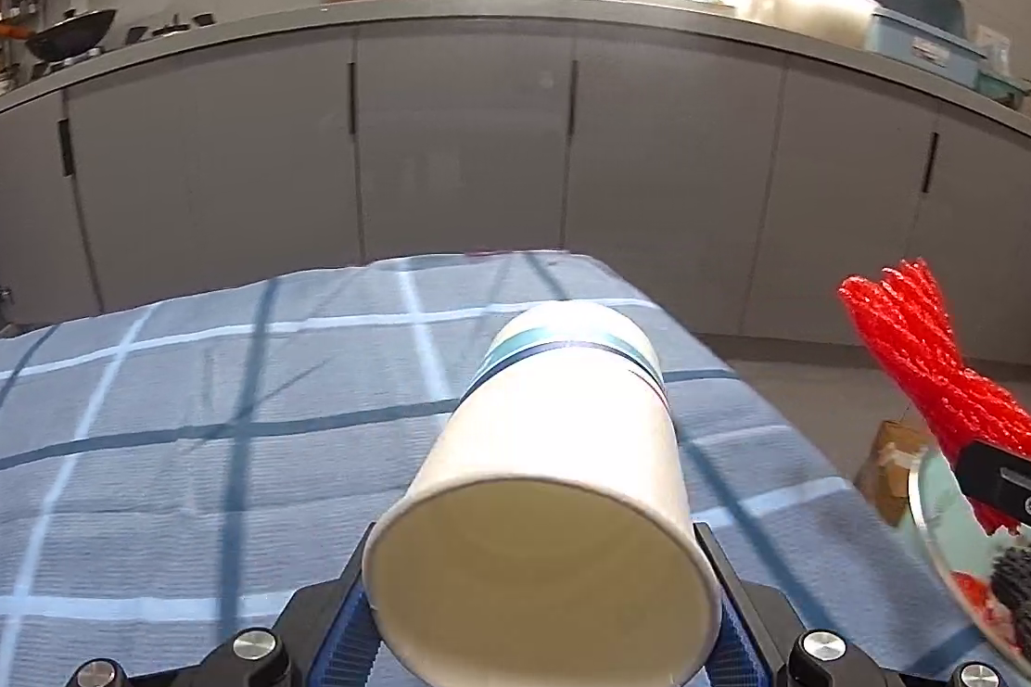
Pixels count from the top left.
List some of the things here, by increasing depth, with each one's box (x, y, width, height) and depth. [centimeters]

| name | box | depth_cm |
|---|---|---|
| cardboard box | [854, 420, 78, 107] | 77.5 |
| blue plastic container | [865, 8, 121, 80] | 102.2 |

